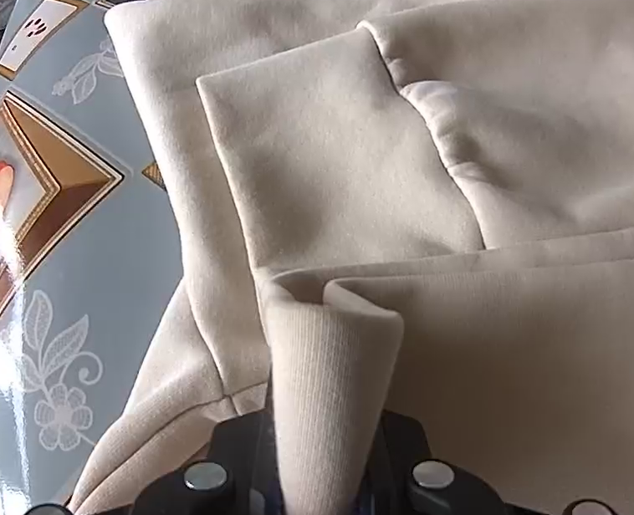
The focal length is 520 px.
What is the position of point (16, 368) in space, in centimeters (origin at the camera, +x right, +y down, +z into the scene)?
(-10.5, 3.9, 15.4)

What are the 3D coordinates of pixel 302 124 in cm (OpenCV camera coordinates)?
(-0.5, -4.5, 16.9)

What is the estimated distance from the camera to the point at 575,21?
198 millimetres

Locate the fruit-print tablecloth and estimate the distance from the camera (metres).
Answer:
(74, 160), 0.196 metres

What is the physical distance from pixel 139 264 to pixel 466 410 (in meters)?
0.114

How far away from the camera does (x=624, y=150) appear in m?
0.167

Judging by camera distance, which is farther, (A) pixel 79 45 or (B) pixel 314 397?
(A) pixel 79 45

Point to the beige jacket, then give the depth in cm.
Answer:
(601,160), 16.1 cm

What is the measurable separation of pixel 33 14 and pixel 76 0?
0.044 m

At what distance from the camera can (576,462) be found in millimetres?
113

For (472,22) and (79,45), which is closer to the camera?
(472,22)

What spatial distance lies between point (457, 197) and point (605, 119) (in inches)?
3.55

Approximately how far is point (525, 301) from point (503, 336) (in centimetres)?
1.0

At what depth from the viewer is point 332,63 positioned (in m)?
0.178

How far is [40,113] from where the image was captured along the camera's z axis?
8.60 inches

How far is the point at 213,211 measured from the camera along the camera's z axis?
152 mm

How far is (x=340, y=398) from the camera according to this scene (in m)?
0.077

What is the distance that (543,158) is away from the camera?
0.157 m

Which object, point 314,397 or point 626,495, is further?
point 626,495
